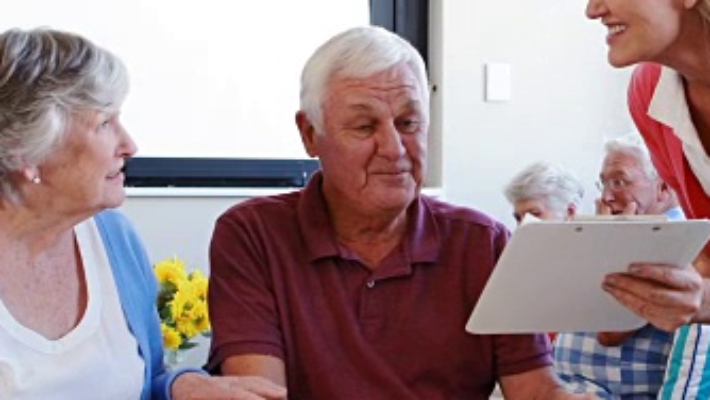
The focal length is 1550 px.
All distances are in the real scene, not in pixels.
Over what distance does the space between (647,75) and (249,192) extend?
2.35 m

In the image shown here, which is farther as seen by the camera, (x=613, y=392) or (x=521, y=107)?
(x=521, y=107)

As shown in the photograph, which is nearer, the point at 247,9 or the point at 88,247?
the point at 88,247

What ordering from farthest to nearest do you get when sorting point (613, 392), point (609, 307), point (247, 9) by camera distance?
point (247, 9) > point (613, 392) > point (609, 307)

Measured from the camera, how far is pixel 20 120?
2031 mm

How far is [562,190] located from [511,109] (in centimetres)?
61

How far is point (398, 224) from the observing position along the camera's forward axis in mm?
2148

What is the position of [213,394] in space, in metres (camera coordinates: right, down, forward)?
(-0.16, 0.23, 1.84)

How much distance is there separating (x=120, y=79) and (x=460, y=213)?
50cm

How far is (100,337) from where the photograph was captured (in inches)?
79.7

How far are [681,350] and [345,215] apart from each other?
138 cm

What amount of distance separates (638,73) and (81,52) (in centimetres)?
81

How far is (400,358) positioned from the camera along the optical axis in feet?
6.86

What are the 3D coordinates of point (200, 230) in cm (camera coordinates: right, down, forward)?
(-44, 9, 446)

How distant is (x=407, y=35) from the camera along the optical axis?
4716 millimetres

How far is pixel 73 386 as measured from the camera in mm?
1959

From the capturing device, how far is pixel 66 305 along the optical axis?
6.66ft

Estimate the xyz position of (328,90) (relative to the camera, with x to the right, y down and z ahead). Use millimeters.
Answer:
(-37, -152, 2164)

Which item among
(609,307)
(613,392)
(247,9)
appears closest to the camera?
(609,307)

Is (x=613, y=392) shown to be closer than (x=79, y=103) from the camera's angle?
No

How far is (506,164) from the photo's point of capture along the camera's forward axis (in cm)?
463

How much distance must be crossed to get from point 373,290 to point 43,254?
43cm

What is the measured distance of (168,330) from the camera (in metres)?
3.19
